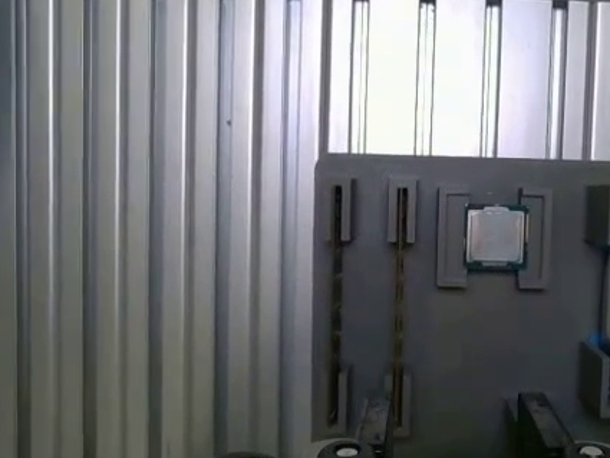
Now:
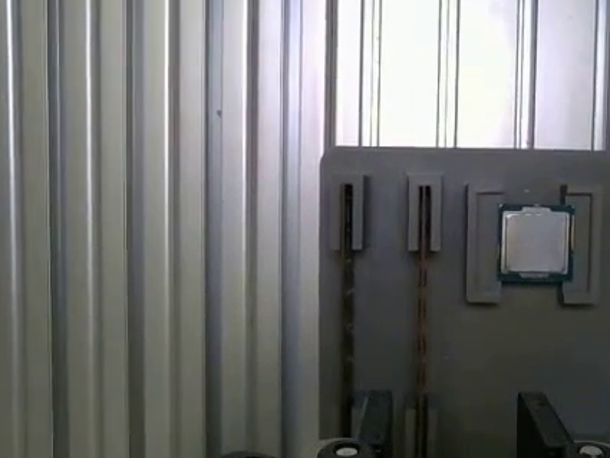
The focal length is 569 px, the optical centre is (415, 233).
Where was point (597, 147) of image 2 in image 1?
[552, 155]
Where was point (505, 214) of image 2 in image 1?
[470, 212]
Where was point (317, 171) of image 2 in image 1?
[312, 173]
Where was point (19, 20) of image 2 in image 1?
[59, 42]
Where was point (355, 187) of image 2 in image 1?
[343, 188]
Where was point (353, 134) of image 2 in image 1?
[344, 142]
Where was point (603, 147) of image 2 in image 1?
[556, 155]
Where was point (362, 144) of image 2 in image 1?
[351, 151]
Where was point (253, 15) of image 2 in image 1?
[259, 40]
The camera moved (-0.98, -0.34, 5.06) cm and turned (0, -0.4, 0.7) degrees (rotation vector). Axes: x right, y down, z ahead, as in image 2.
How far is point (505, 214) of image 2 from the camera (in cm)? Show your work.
Same point in image 1: (470, 212)
Lens distortion: small
Without the rotation = (470, 212) rotated by (0, 0.4, -0.7) degrees = (474, 211)
Disparity in x = 474 - 505 = -31 px
Pixels from centre = 474 - 415 = 59 px
Depth = (focal length * move right - pixels from centre * move ahead) / disparity = (569 * (-0.98) - 59 * 5.06) / (-31) = (-557.62 - 298.54) / (-31) = -856.16 / (-31) = 27.6 cm
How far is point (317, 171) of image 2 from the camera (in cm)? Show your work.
Same point in image 1: (312, 173)
Lens distortion: small
Without the rotation = (312, 173) rotated by (0, 0.4, -0.7) degrees = (315, 174)
Disparity in y = 174 - 171 = 3 px, too small to triangulate
Estimated depth ≈ 28.5 cm
